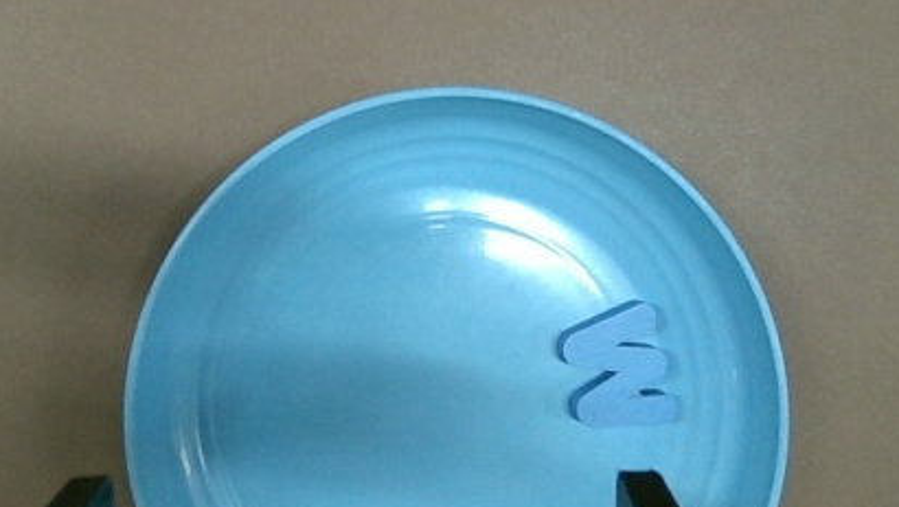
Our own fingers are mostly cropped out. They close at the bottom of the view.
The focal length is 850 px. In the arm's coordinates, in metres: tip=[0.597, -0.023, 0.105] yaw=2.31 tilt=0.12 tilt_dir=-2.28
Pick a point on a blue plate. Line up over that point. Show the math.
Blue plate: pixel (376, 347)
Spot straight below the gripper: (391, 365)
Offset right in the picture ≈ -0.004 m
Offset up in the picture ≈ 0.005 m
Picture right, in the arm's axes = (cos(yaw), sin(yaw)) = (cos(2.31), sin(2.31)) = (-0.674, 0.739)
Picture up, in the arm's axes = (-sin(yaw), cos(yaw)) = (-0.739, -0.674)
Move = offset right × picture right + offset up × picture up = -0.004 × (-0.674, 0.739) + 0.005 × (-0.739, -0.674) = (-0.001, -0.006) m
Target = tip + move = (0.597, -0.023) + (-0.001, -0.006) = (0.596, -0.029) m
Distance to move = √((-0.001)² + (-0.006)²) = 0.006 m
Lined up before moving (within 0.02 m)? 0.006 < 0.02, so yes
